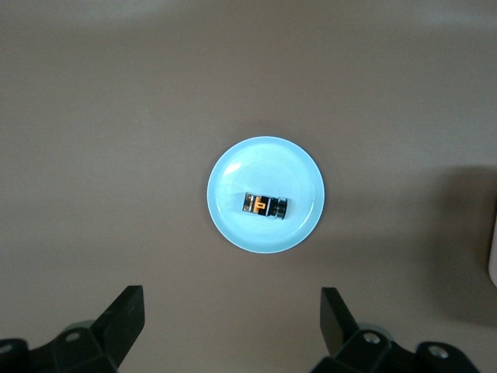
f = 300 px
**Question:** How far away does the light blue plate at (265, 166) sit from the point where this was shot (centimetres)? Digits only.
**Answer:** 48.9

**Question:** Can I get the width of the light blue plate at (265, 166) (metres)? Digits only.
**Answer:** 0.186

